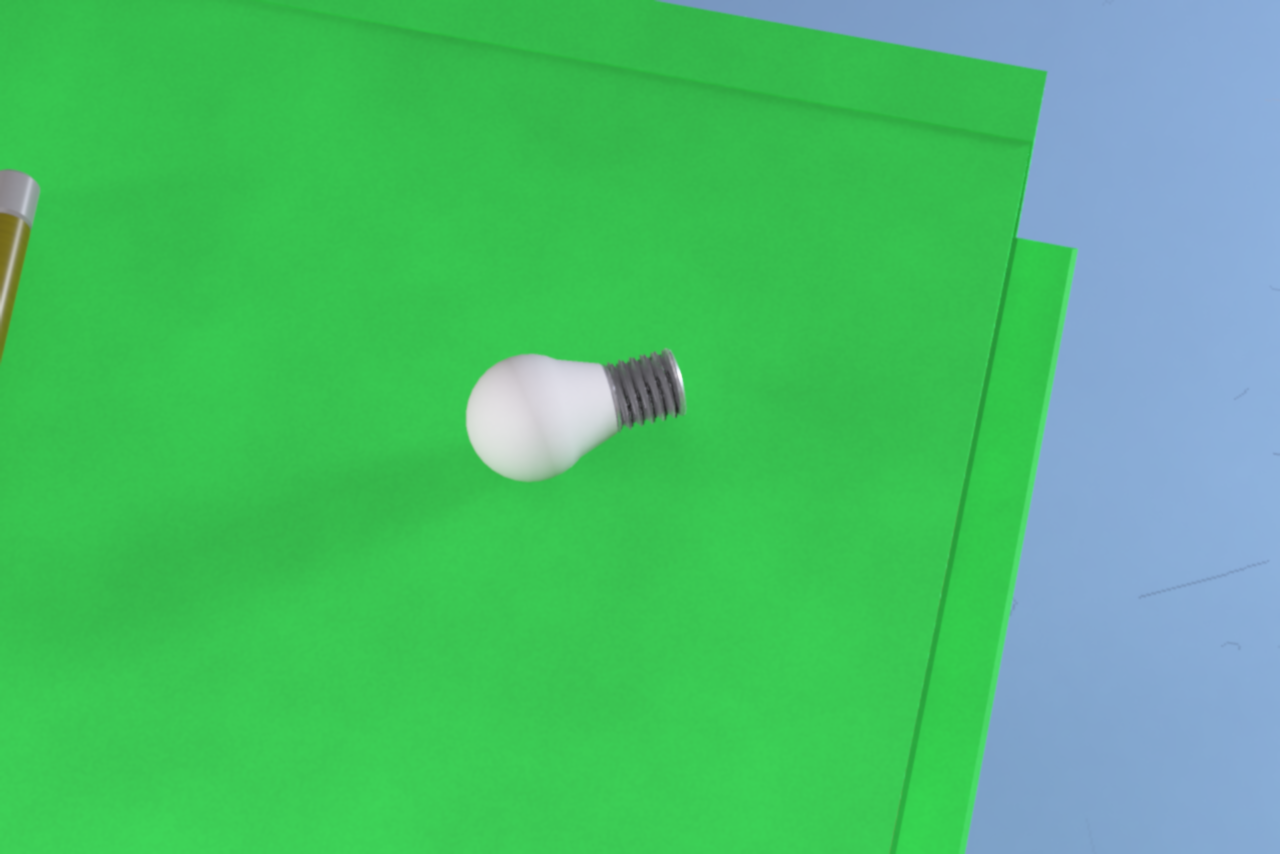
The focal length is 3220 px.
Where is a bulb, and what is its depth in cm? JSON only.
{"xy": [565, 409], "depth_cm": 52.3}
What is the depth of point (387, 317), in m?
0.553
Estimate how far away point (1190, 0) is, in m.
1.107
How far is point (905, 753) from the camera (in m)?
0.513
